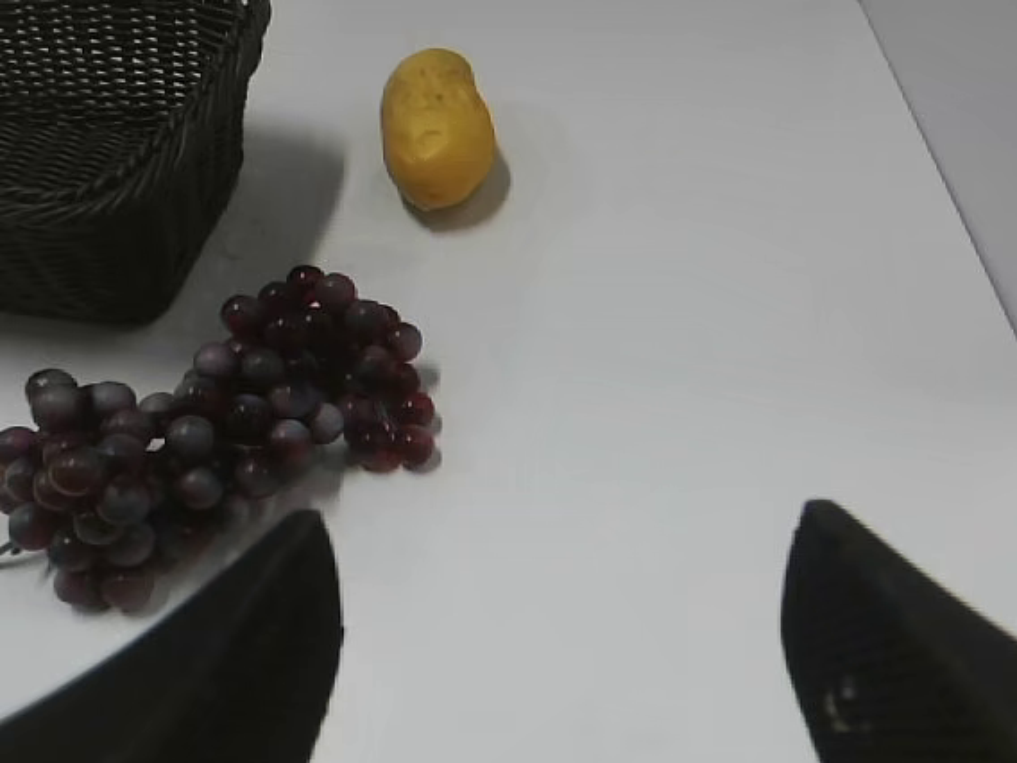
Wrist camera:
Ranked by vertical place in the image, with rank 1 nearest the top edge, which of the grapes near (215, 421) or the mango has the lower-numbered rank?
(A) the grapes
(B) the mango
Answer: B
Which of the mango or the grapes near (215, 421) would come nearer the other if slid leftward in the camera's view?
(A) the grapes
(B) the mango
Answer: B
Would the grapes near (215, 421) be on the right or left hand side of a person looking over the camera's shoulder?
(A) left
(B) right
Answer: A
